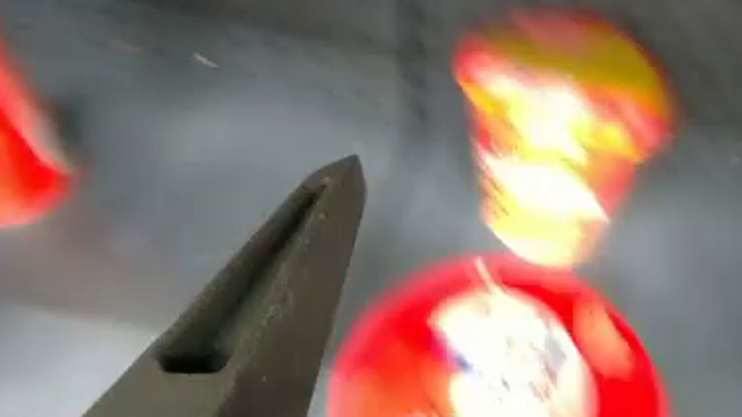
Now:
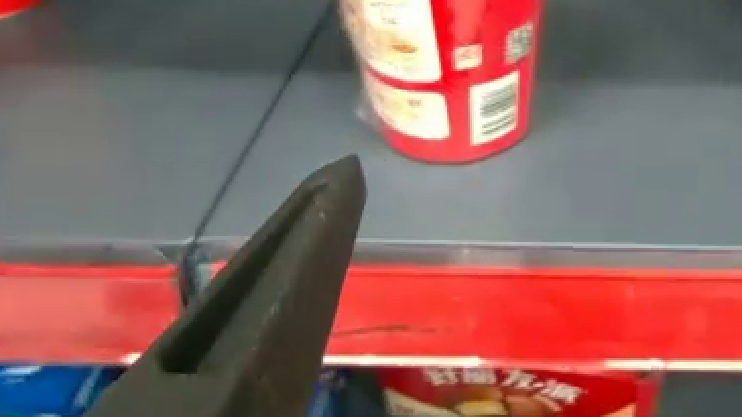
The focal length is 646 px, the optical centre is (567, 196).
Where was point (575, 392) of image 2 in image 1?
out of view
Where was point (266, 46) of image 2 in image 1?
hidden
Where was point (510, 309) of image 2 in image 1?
out of view
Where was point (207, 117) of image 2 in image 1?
out of view
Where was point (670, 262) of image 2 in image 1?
out of view
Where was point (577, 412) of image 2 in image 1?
out of view
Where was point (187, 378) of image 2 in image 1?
on the gripper
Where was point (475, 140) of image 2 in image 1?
out of view
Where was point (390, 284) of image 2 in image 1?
out of view
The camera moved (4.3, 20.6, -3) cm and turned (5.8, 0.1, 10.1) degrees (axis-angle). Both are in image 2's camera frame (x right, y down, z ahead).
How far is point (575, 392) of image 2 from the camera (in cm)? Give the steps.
In image 1: out of view, so can't triangulate
Estimated depth ≈ 50.5 cm
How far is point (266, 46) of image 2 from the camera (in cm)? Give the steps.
In image 1: hidden, so can't triangulate
Estimated depth ≈ 33.9 cm
